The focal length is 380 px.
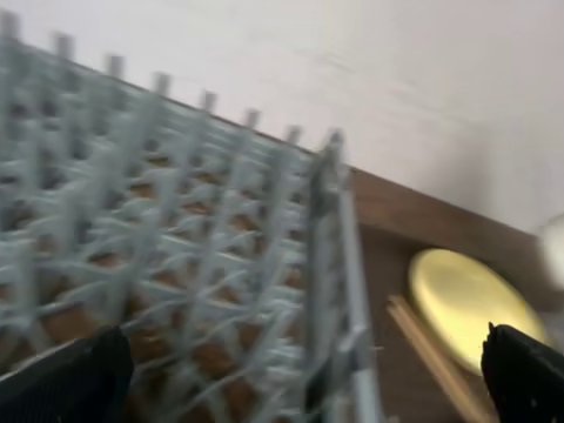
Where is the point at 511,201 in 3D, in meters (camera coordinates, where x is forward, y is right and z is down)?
(0.674, 0.421, -0.018)

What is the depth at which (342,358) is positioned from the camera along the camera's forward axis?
264 mm

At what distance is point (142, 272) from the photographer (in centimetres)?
32.8

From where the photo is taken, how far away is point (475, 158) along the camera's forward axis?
61.9 centimetres

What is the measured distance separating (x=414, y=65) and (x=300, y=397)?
0.46m

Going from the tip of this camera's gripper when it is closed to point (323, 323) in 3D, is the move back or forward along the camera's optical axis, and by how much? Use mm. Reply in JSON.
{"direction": "forward", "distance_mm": 217}

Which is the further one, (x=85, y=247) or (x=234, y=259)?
(x=234, y=259)

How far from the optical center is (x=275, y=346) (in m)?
0.33

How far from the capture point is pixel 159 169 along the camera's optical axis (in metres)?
0.42

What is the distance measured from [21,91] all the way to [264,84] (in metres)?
0.29

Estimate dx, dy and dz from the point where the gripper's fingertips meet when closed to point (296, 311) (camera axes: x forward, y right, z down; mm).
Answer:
(259, 10, 59)

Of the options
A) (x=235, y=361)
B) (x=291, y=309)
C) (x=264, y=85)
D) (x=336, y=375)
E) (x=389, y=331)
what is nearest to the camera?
(x=336, y=375)

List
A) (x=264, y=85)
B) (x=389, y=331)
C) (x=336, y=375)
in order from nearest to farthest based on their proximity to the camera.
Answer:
(x=336, y=375)
(x=389, y=331)
(x=264, y=85)

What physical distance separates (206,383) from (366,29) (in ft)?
1.51

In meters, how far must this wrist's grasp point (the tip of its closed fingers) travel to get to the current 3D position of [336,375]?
0.19

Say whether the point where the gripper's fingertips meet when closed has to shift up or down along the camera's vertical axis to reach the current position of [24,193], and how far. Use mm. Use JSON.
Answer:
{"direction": "up", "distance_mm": 50}

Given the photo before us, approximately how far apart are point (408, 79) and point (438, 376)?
0.40m

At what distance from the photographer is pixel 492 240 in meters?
0.65

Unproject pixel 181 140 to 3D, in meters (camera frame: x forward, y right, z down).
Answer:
(0.478, -0.123, -0.088)

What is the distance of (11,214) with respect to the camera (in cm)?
32.3

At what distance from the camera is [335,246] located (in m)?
0.35

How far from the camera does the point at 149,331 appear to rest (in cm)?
29.9

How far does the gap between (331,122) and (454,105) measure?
186 millimetres

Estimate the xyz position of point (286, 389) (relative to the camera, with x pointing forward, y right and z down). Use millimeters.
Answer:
(302, 4, 141)

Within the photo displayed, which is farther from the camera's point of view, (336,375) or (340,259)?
(340,259)

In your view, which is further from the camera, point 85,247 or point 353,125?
point 353,125

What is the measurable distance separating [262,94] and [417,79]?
0.743ft
